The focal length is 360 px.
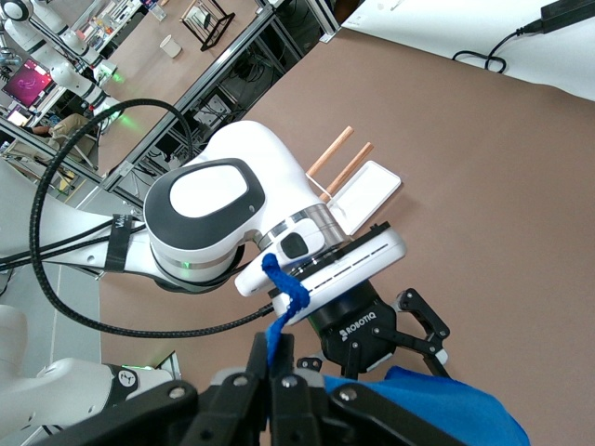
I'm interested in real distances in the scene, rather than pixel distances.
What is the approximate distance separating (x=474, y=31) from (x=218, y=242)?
80.4 centimetres

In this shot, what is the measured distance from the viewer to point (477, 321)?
0.51 m

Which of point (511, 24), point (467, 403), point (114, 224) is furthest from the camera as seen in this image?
point (511, 24)

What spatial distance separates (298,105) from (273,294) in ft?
2.70

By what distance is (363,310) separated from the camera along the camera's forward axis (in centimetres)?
35.1

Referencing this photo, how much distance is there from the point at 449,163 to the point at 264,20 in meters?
1.35

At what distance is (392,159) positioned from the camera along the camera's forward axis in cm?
75.2

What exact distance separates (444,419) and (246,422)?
0.307 feet

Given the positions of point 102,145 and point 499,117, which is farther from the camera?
point 102,145

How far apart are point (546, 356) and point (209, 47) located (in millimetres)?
1874

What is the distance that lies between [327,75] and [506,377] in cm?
88.8

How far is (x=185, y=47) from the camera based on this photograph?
2023 mm

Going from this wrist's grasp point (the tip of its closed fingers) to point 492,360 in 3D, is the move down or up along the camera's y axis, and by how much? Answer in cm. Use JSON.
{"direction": "down", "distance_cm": 12.3}

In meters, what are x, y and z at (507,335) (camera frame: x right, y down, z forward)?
(0.281, 0.151, 0.484)

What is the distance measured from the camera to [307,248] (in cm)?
31.4

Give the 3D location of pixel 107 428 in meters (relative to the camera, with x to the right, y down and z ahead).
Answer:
(-0.051, 0.054, 0.094)

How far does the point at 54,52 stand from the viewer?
1.72 meters

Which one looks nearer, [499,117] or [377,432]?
[377,432]

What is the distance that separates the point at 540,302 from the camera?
0.48 metres

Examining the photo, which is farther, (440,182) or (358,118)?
(358,118)

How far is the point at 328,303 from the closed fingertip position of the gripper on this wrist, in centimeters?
18.2

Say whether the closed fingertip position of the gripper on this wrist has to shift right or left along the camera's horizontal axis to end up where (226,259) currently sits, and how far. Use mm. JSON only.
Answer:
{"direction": "left", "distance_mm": 60}

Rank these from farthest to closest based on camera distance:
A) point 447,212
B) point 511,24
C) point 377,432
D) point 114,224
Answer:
point 511,24 → point 447,212 → point 114,224 → point 377,432

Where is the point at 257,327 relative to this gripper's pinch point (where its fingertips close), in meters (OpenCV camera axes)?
(-0.075, 0.152, 0.575)

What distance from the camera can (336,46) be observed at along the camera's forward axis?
3.627 feet

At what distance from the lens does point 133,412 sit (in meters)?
0.10

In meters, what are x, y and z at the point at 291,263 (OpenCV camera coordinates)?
(-0.007, 0.034, 0.314)
